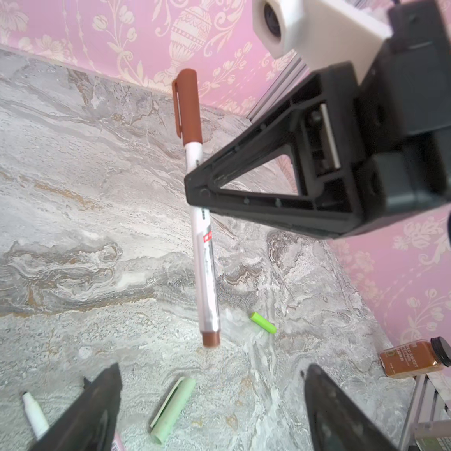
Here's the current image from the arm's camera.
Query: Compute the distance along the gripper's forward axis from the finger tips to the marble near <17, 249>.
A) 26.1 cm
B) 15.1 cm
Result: B
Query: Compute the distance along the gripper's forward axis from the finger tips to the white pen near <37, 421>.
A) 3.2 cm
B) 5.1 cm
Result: B
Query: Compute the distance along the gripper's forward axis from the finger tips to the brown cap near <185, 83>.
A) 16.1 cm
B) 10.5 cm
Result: B
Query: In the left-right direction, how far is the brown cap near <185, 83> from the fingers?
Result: left by 1.3 cm
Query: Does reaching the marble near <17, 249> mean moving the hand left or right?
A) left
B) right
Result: A
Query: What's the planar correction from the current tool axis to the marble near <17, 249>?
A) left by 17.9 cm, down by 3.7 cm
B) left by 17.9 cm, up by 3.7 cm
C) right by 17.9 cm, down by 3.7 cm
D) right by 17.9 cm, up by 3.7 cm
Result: A
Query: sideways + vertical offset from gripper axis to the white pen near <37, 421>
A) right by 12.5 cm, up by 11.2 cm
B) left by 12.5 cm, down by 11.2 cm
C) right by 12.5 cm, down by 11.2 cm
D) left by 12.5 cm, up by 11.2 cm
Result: B
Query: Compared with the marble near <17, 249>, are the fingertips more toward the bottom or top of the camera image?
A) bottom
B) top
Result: A
